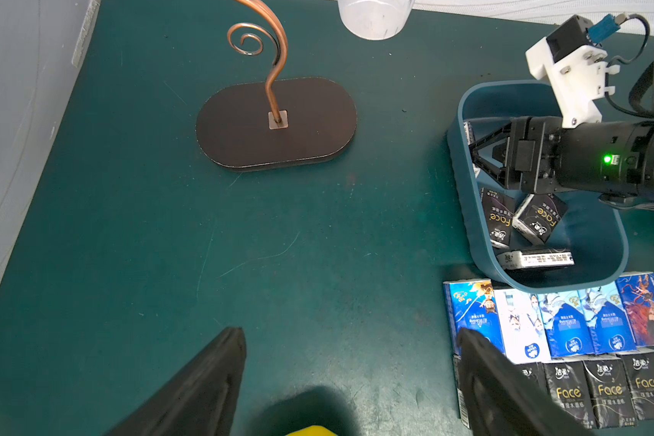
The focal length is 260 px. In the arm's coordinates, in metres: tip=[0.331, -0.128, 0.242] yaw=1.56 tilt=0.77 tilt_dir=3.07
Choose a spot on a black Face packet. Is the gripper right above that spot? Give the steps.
Black Face packet: at (644, 375)
Spot straight below the gripper: (341, 303)
Gap right in the picture ≈ 0.343 m
Gap up in the picture ≈ -0.073 m
Picture right, in the arm's axes = (cos(yaw), sin(yaw)) = (cos(1.56), sin(1.56)) = (0.011, 1.000)
Picture up, in the arm's axes = (-sin(yaw), cos(yaw)) = (-1.000, 0.011)
Move = gap right × picture right + gap up × picture up = 0.343 × (0.011, 1.000) + (-0.073) × (-1.000, 0.011) = (0.077, 0.342) m
New position = tip + move = (0.331, -0.128) + (0.077, 0.342) = (0.408, 0.214) m
Distance to move = √(0.077² + 0.342²) = 0.351 m
Lined up (within 0.02 m)? 0.351 ≥ 0.02, so no
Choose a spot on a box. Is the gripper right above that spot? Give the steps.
Box: at (606, 320)
Spot straight below the gripper: (341, 303)
Gap right in the picture ≈ 0.307 m
Gap up in the picture ≈ -0.018 m
Picture right, in the arm's axes = (cos(yaw), sin(yaw)) = (cos(1.56), sin(1.56)) = (0.011, 1.000)
Picture up, in the arm's axes = (-sin(yaw), cos(yaw)) = (-1.000, 0.011)
Move = gap right × picture right + gap up × picture up = 0.307 × (0.011, 1.000) + (-0.018) × (-1.000, 0.011) = (0.021, 0.307) m
New position = tip + move = (0.331, -0.128) + (0.021, 0.307) = (0.352, 0.179) m
Distance to move = √(0.021² + 0.307²) = 0.308 m
Lined up (within 0.02 m)? 0.308 ≥ 0.02, so no
